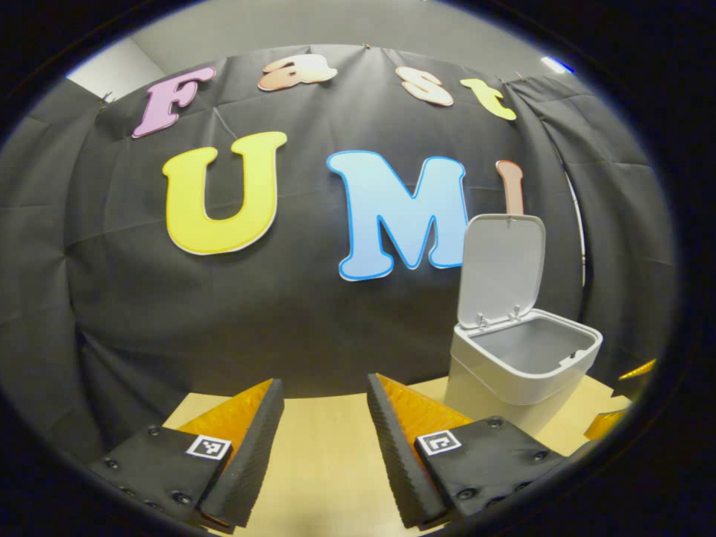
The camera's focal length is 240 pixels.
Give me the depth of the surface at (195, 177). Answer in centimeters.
44.7 cm

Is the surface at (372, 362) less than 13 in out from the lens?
no

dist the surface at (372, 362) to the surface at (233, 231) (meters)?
0.517 m

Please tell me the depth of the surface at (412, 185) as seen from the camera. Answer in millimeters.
560 mm

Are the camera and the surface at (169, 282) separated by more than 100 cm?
no

